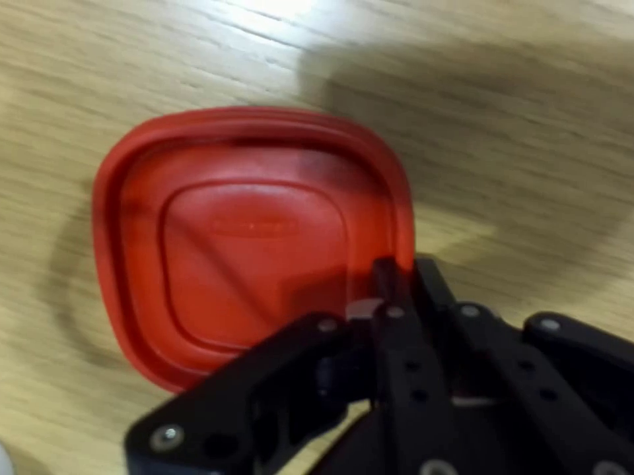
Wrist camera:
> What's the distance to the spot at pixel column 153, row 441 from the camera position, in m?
0.08 m
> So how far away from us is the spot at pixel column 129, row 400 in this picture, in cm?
21 cm
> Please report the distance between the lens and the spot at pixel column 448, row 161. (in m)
0.16 m
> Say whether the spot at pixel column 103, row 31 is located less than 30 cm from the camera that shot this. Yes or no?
Yes
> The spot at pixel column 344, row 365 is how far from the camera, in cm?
12 cm
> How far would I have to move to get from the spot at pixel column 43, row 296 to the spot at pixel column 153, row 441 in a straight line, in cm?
14 cm
